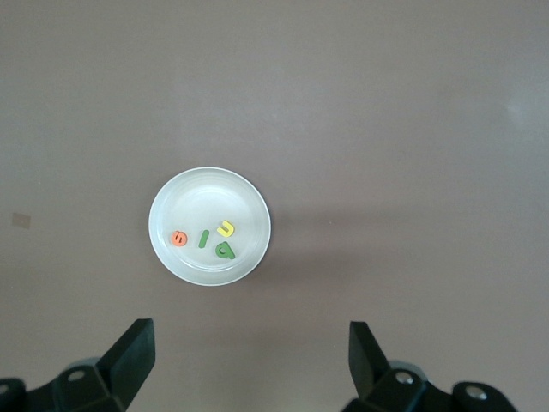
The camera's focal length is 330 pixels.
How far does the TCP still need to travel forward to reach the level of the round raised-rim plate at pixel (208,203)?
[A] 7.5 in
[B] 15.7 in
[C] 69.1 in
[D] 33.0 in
B

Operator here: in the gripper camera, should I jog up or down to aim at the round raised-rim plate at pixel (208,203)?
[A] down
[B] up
B

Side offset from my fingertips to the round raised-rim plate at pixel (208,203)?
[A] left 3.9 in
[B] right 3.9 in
A

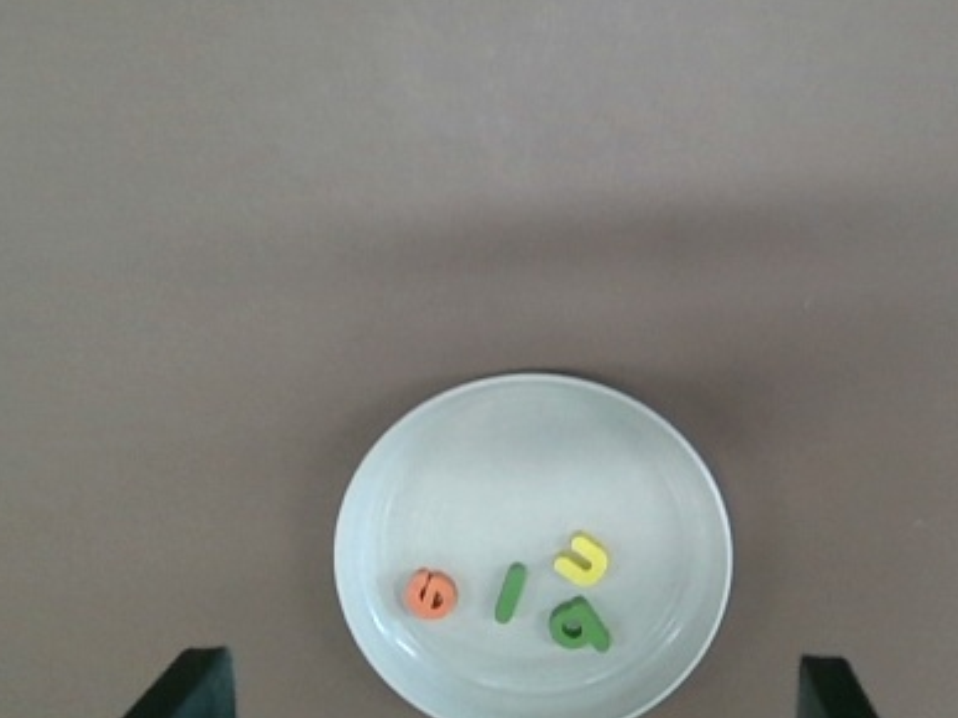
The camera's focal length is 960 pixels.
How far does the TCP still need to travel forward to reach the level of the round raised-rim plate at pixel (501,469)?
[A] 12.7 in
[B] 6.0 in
A

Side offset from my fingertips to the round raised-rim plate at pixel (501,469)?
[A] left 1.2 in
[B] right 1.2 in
A

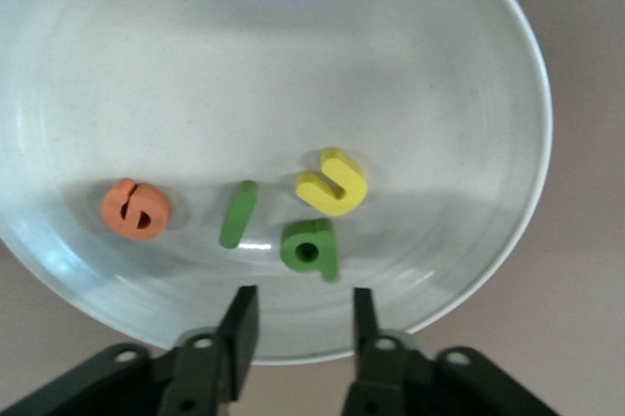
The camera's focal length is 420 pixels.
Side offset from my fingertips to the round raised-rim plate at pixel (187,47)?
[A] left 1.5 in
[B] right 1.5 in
A

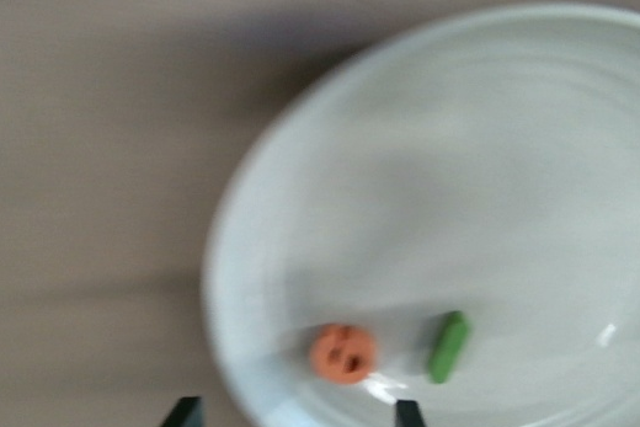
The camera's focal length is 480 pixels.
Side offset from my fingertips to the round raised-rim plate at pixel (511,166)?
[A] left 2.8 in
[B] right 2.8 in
B

